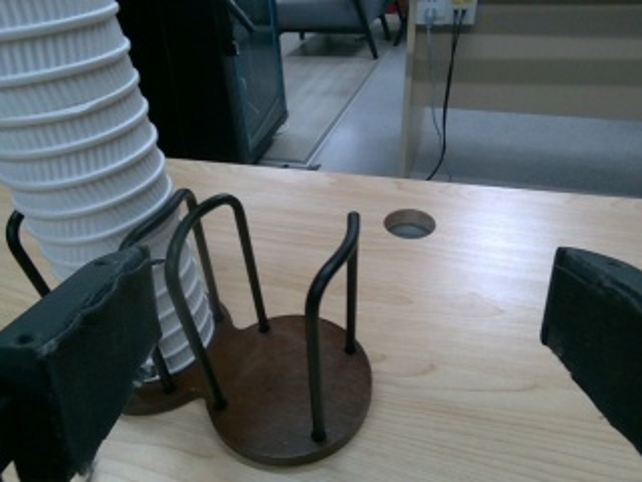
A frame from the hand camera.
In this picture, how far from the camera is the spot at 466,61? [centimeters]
It's about 138.0 centimeters away.
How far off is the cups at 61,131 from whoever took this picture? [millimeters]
183 millimeters, roughly.
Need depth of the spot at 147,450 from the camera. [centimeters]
Depth: 25.7 centimeters.
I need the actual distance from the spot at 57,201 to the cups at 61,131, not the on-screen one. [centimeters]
Approximately 3.5 centimeters.
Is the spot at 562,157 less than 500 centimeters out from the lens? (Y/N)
Y.
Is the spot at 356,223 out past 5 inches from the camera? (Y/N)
Y.
